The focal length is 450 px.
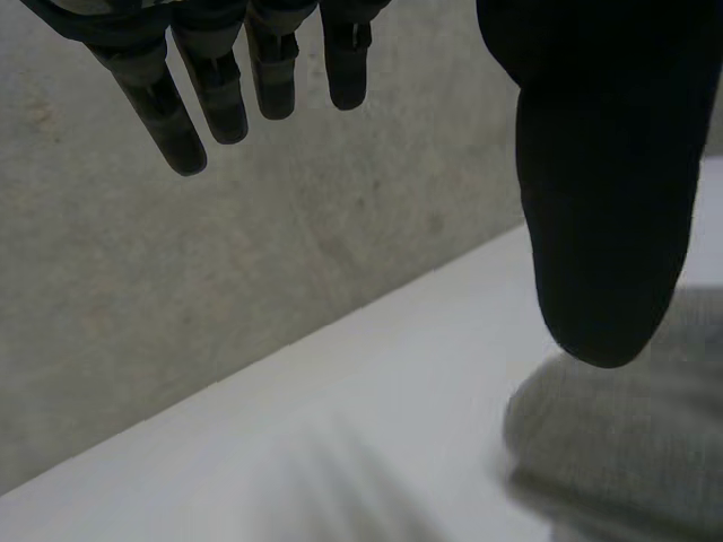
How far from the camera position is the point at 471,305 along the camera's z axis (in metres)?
0.549

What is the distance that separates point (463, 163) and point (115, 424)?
661 millimetres

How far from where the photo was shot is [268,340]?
0.662 meters

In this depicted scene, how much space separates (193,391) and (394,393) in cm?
33.9

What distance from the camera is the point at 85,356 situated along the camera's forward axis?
1.895ft

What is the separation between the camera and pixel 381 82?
690mm

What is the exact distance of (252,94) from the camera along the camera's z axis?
0.619 m

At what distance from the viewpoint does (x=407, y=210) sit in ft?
2.381

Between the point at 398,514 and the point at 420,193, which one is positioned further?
the point at 420,193

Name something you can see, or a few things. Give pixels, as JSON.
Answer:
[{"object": "towel", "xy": [621, 442]}]

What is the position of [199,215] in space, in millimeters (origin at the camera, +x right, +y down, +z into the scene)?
(-226, -83, 612)

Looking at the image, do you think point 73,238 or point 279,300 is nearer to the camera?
point 73,238

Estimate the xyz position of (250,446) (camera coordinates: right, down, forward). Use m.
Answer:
(-0.111, 0.170, 0.437)

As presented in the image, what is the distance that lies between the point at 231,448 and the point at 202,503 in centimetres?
7.0

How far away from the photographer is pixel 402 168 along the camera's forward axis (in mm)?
716

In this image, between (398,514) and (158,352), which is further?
(158,352)

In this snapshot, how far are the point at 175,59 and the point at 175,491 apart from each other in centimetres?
52.3

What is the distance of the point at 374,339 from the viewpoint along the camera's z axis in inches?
22.52
